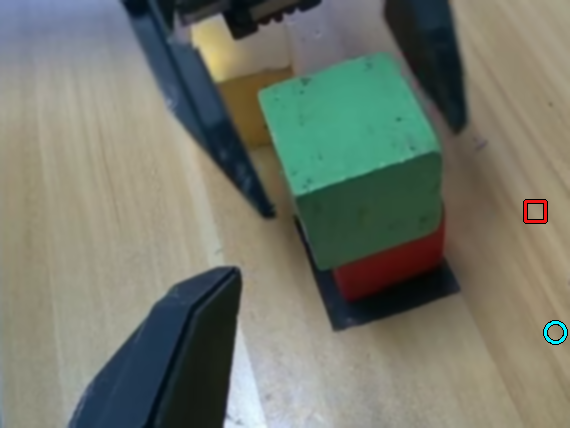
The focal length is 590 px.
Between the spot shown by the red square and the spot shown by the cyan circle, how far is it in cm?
4.9 cm
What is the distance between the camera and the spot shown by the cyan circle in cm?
18.7 cm
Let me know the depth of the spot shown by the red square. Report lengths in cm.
21.4 cm
